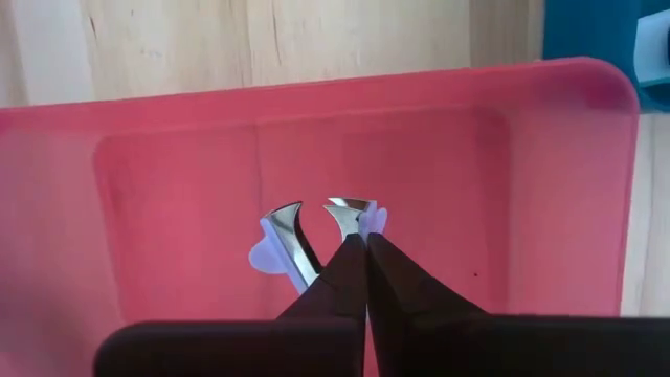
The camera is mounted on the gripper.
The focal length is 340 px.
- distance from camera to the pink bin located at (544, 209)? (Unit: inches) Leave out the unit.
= 7.0
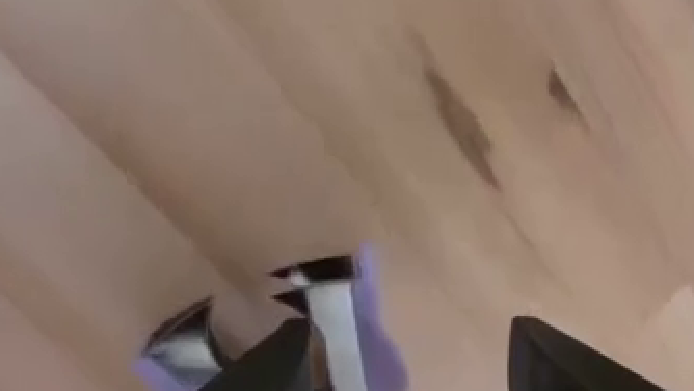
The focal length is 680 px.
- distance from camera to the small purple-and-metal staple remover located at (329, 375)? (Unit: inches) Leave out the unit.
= 4.5
